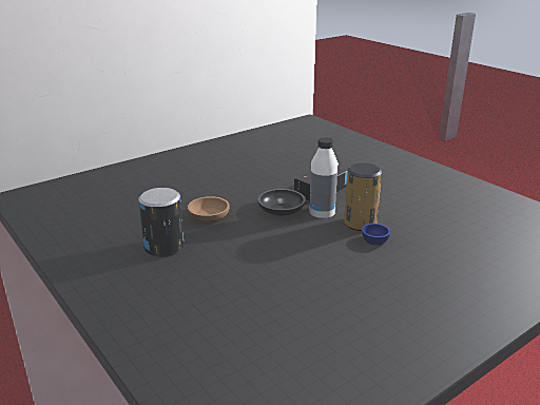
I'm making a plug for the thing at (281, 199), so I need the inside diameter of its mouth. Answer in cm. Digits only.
9.0
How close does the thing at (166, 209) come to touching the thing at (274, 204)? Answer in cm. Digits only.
18.4
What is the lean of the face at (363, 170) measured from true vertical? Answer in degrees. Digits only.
88
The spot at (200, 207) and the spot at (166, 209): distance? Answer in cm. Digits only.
20.8
